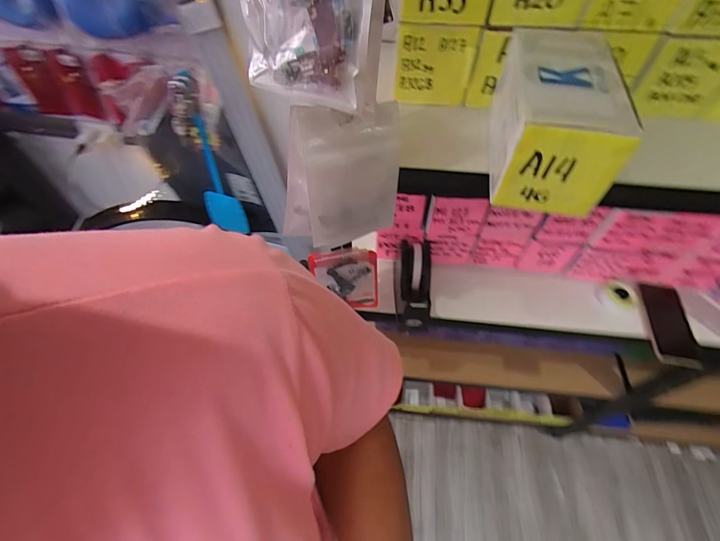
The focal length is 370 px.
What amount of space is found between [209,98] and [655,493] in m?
1.836

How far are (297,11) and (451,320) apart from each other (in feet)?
1.888

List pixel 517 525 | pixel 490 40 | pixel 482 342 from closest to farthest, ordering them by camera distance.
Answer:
pixel 490 40 → pixel 482 342 → pixel 517 525

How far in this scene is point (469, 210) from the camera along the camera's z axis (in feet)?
2.078

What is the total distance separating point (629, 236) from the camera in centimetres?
63.8

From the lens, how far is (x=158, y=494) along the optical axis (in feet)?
0.431

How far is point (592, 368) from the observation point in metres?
0.998

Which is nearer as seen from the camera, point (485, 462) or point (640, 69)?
point (640, 69)

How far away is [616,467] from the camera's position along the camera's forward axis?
52.01 inches

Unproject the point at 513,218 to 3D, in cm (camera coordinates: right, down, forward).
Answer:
(27.0, -9.1, 64.7)

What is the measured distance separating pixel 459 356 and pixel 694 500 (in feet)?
3.467

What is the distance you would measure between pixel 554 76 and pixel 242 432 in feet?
1.284

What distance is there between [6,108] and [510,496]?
1.842m

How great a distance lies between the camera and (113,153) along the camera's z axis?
39.21 inches

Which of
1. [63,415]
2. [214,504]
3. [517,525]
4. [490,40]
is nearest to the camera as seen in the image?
[63,415]

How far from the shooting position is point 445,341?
104.0 centimetres

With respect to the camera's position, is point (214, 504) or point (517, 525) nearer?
point (214, 504)

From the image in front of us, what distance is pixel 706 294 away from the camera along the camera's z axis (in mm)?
723

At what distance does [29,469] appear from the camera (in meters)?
0.113

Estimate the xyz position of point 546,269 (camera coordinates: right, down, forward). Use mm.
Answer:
(385, -2, 756)

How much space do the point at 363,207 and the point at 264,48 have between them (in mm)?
198

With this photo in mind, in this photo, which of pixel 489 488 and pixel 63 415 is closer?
pixel 63 415

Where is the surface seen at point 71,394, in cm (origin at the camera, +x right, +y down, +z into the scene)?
(-9.5, 4.1, 12.1)
